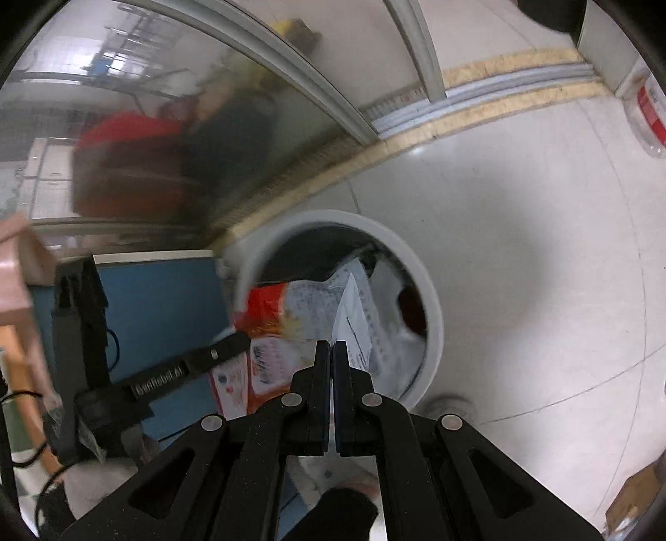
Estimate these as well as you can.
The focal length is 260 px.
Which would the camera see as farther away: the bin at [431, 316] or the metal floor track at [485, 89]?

The metal floor track.

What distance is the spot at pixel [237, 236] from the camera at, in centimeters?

67.5 cm.

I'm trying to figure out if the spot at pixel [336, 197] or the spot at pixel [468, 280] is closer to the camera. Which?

The spot at pixel [468, 280].

